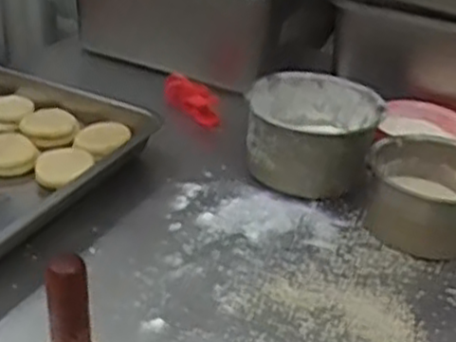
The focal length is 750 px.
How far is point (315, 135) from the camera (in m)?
0.819
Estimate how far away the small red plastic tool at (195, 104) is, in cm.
99.2
